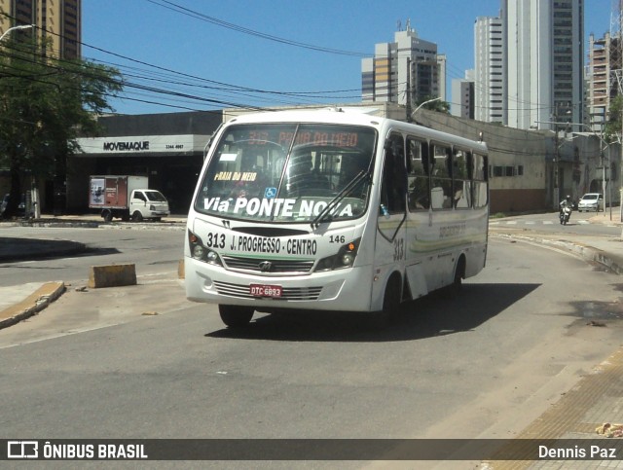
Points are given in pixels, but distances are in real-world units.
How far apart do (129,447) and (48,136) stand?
4885 centimetres

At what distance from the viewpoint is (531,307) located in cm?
1384

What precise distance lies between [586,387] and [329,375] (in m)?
2.38

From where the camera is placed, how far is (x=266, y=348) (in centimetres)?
980

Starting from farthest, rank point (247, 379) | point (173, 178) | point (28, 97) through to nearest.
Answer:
point (173, 178), point (28, 97), point (247, 379)

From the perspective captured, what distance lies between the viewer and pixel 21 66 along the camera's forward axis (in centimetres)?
5047

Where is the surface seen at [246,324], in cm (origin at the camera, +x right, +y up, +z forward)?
(-86, -119, 1145)

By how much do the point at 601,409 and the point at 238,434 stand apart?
2.92m

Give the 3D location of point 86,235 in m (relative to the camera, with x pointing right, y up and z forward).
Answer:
(-10.05, -0.04, 38.41)

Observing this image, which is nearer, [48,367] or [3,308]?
[48,367]

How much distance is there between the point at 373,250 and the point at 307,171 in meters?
1.25

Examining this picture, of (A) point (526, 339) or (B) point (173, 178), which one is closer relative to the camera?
(A) point (526, 339)

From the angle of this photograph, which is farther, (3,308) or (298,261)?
(3,308)

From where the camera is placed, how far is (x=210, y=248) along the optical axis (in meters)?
10.4

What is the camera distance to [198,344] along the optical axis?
10094 mm

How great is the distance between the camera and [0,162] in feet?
169

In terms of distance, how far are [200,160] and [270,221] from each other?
55.0 meters

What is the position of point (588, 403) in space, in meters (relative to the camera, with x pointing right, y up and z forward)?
(2.27, -1.38, 7.07)

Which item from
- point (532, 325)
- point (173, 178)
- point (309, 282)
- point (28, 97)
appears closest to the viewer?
point (309, 282)

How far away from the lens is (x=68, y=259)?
25.7 m

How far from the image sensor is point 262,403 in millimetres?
7227

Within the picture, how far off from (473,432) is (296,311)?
5.54m

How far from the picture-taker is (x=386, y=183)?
10727 millimetres
